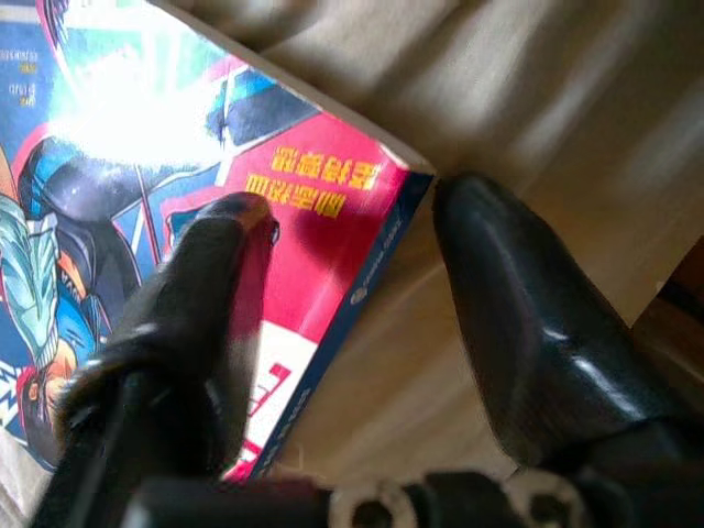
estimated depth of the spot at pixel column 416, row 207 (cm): 10
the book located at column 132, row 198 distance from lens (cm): 13
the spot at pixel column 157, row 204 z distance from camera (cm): 13
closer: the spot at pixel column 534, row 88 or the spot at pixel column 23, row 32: spot at pixel column 534, row 88
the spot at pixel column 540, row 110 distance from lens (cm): 10
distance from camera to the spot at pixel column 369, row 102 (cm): 10
